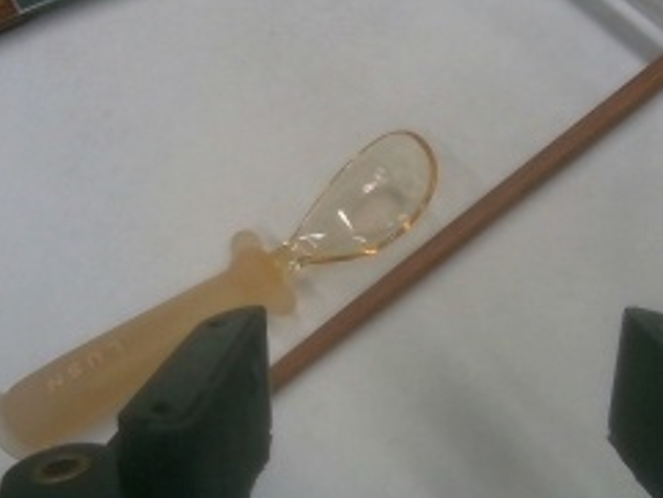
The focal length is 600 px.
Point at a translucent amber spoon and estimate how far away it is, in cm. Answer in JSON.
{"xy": [70, 394], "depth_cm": 14.4}
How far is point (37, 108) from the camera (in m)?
0.184
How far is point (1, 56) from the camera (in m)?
0.190
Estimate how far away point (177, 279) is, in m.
0.168
